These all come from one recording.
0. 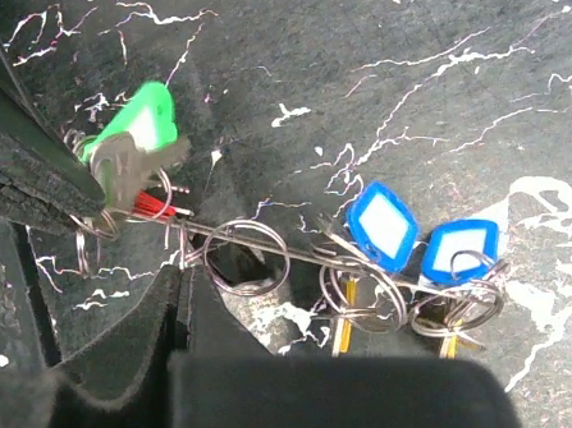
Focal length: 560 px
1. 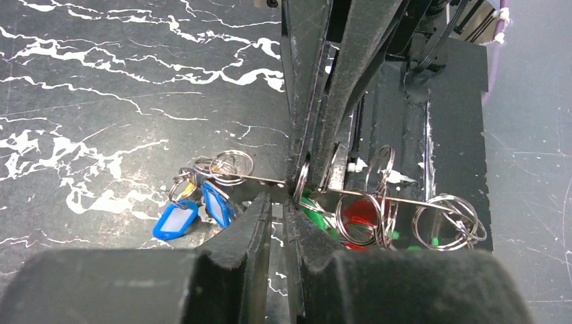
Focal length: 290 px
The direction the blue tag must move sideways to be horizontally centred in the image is right.
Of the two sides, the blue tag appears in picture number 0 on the right.
